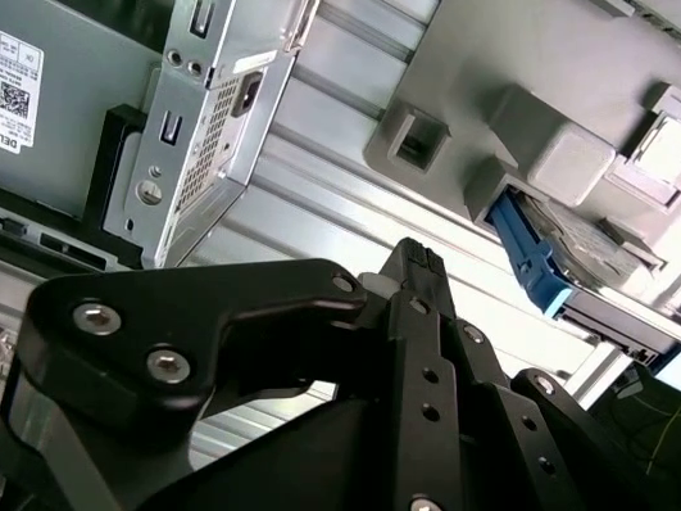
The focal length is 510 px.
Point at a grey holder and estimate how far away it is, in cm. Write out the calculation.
Location: (549, 143)
Endpoints: (523, 180), (564, 117)
Size in pixels = sqrt((564 - 523)**2 + (180 - 117)**2) = 75 px
True size ~ 2.8 cm
Distance = focal length * true size / size in pixels = 510 * 2.8 / 75 = 19.0 cm
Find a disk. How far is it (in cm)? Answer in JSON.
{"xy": [600, 275], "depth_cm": 23.8}
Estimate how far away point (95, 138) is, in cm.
19.2
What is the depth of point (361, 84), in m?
0.327
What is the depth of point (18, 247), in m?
0.205
